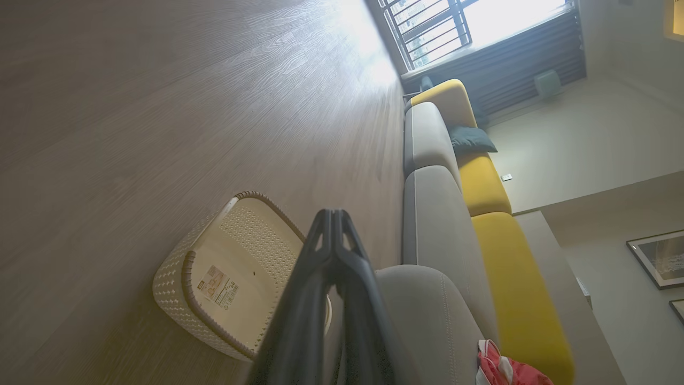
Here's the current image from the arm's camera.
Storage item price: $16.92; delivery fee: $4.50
**Along the viewing direction, how far away is the dark pillow at pixel (470, 139)?**
roughly 258.9 cm

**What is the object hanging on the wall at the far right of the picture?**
It is a framed picture.

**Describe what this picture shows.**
A tilted view of a living room shows a black gripper above a wooden floor, with a cream basket, a grey and yellow sofa, and a bright window.

**Compared with the spot at (463, 62), is the spot at (132, 282) closer to the camera? Reply YES or NO.**
YES

**the grey cushion at pixel (427, 310) further than 94 cm from cam
Reply YES or NO.**
NO

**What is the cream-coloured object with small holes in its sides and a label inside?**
It is an empty basket.

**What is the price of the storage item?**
The storage item costs $16.92.

